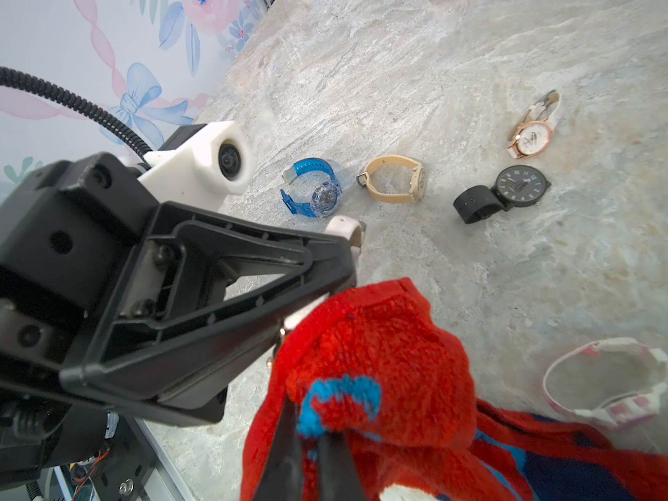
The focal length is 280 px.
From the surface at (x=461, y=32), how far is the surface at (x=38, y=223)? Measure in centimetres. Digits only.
47.6
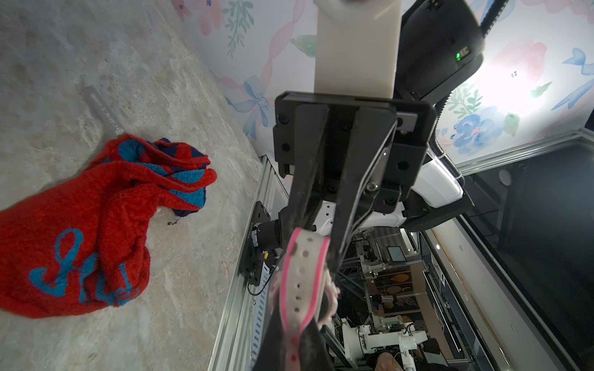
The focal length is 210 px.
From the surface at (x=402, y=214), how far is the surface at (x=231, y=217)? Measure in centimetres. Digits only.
34.6
